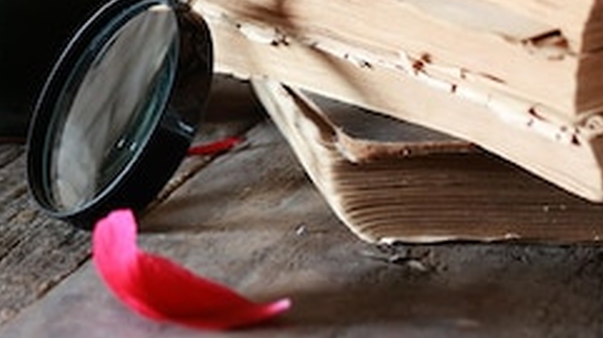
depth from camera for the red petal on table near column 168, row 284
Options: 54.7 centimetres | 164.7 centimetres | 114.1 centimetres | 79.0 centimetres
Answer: 79.0 centimetres
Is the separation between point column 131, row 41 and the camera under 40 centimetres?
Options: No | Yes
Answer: No
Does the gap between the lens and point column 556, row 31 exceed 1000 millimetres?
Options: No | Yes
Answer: No
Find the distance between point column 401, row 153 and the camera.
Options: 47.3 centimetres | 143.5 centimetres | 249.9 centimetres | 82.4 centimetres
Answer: 82.4 centimetres
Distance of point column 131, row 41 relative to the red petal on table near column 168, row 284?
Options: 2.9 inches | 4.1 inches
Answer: 4.1 inches
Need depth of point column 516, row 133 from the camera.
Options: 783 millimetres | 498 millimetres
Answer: 783 millimetres
